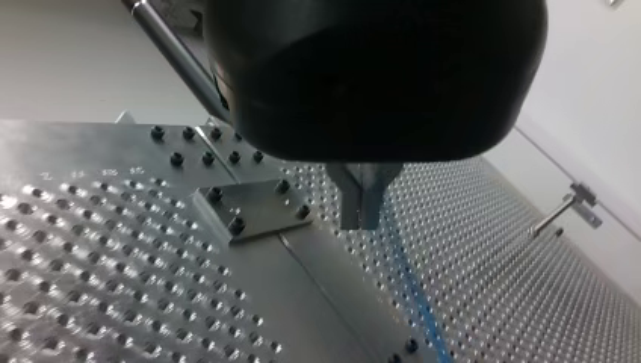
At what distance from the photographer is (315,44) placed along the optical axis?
7.3cm

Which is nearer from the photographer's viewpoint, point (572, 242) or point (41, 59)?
point (572, 242)

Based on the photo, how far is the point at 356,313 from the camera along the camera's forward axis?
1.143ft

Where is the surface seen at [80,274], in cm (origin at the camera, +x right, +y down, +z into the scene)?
(-12.7, 4.1, 23.9)

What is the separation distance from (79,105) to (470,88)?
5.227 feet

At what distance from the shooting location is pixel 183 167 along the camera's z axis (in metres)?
0.35

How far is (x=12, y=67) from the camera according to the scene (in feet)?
4.47

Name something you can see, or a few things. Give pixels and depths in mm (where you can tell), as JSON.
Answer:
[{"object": "blue cable", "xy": [425, 312]}, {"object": "small bolted plate", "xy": [253, 207], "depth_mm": 358}]

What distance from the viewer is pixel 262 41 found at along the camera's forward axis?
7.5 centimetres

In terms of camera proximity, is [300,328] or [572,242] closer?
[300,328]

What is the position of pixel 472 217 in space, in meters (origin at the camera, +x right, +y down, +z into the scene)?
(0.209, 0.030, 0.657)

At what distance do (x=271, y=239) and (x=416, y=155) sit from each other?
0.894ft

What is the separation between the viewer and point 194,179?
348 mm

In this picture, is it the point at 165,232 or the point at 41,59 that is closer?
the point at 165,232

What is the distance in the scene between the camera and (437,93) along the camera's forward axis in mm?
79

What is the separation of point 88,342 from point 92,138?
0.15 meters

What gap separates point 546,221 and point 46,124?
72.8 centimetres

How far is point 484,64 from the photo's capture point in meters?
0.08
